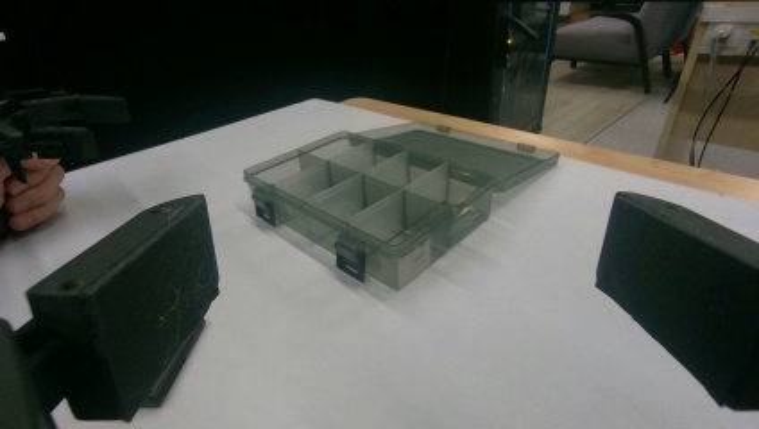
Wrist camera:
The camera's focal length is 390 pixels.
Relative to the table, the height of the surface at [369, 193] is 2.2 cm.
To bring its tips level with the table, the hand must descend 12.7 cm.
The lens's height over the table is 19.3 cm.
